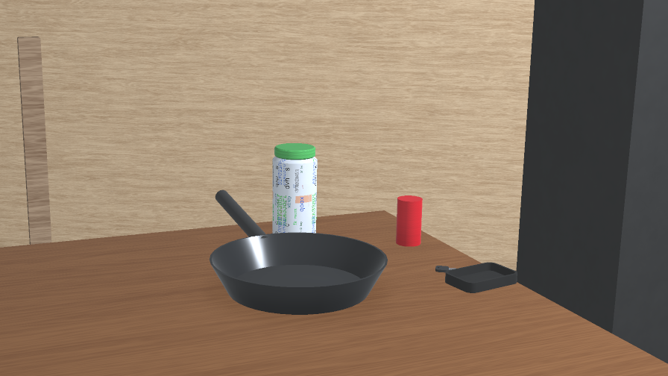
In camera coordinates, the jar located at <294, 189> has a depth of 5 ft.
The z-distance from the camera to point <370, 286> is 4 ft.
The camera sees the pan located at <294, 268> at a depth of 4 ft.
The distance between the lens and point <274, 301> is 4 ft.
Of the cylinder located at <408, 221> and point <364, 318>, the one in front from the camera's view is point <364, 318>.
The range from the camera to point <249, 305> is 4 ft.
